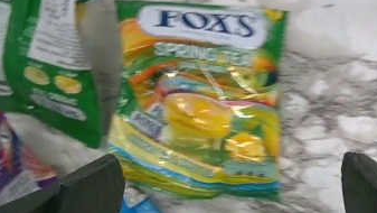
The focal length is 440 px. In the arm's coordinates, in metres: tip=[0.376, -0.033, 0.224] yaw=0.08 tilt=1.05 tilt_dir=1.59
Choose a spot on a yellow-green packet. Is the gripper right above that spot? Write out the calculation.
Yellow-green packet: pixel (198, 97)
Spot straight below the gripper: (215, 175)
Offset right in the image ~ -0.014 m
Offset up in the image ~ 0.056 m
Image right, in the arm's axes = (cos(yaw), sin(yaw)) = (cos(0.08), sin(0.08)) = (0.997, 0.080)
Image up, in the arm's axes = (-sin(yaw), cos(yaw)) = (-0.080, 0.997)
Move = offset right * image right + offset up * image up = -0.014 * (0.997, 0.080) + 0.056 * (-0.080, 0.997) = (-0.018, 0.055) m
Goal = tip + move = (0.376, -0.033) + (-0.018, 0.055) = (0.358, 0.022) m
Length of the move = sqrt((-0.018)**2 + 0.055**2) = 0.058 m
Lined up (within 0.02 m)? 0.058 >= 0.02, so no
